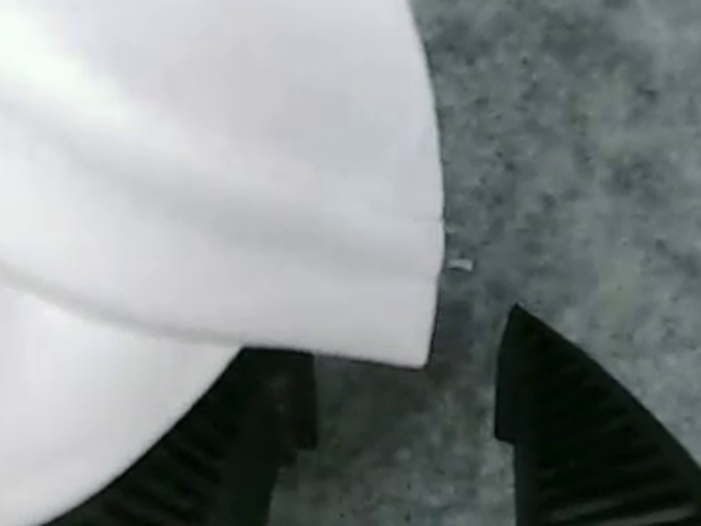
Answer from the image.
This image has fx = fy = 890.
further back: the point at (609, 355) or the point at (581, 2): The point at (609, 355)
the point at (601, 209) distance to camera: 13 centimetres
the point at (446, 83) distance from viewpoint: 11 centimetres
